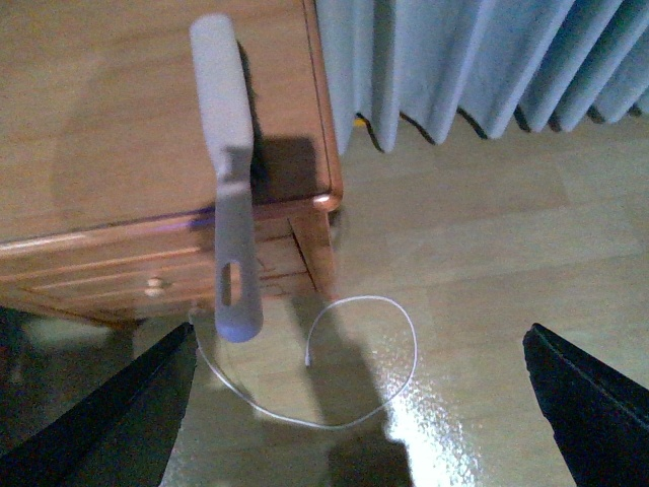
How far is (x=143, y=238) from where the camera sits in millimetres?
357

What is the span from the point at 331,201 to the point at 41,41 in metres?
0.38

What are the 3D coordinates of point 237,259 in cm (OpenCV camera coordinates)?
(-5.0, 0.6, 23.1)

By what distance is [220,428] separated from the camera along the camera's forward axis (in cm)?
78.3

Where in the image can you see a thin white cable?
(415, 347)

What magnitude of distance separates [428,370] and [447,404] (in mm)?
68

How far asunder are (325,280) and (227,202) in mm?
373

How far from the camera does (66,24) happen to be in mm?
445

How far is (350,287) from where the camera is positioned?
0.85m

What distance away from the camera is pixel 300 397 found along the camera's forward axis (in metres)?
0.79

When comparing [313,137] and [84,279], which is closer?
[313,137]

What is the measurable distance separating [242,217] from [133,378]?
181 millimetres

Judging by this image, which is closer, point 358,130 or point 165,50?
point 165,50

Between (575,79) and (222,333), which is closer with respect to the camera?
(222,333)

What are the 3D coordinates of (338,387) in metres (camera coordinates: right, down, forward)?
(0.026, 0.271, 0.788)

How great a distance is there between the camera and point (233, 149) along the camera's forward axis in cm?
28.6

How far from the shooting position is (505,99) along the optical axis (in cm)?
78.9

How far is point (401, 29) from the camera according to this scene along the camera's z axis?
0.62 metres
